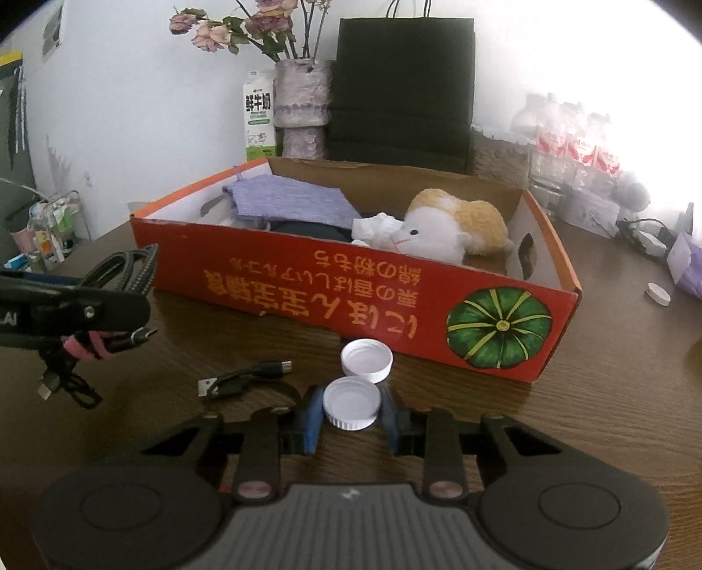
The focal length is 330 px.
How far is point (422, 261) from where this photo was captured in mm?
160

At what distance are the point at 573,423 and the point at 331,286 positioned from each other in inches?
6.85

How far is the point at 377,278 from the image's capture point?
0.176 metres

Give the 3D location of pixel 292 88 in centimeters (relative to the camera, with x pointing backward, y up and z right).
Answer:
(-51.7, 44.3, -11.5)

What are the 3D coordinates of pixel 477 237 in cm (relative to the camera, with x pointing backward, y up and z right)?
(-28.8, 7.5, 11.9)

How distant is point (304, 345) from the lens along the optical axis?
214 millimetres

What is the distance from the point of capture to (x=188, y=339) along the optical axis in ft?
0.708

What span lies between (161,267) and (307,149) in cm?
48.1

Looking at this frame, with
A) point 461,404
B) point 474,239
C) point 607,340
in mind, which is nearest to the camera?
point 461,404

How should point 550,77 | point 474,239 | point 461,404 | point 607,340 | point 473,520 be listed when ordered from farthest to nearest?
point 550,77 > point 474,239 > point 607,340 > point 461,404 > point 473,520

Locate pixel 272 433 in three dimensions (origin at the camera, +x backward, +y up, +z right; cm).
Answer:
(-7.9, -3.0, -2.1)

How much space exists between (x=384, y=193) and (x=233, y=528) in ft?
1.251

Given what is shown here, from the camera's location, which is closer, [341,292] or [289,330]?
[341,292]

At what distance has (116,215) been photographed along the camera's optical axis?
1156mm

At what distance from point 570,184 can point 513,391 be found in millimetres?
484

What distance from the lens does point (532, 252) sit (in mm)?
241

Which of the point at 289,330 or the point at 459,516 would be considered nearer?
the point at 459,516

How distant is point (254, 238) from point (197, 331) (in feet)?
0.290

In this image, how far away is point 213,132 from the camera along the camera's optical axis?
0.767 metres

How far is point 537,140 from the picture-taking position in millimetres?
462

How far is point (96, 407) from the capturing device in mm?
161

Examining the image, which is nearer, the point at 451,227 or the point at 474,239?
the point at 451,227

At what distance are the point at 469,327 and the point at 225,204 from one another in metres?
0.222
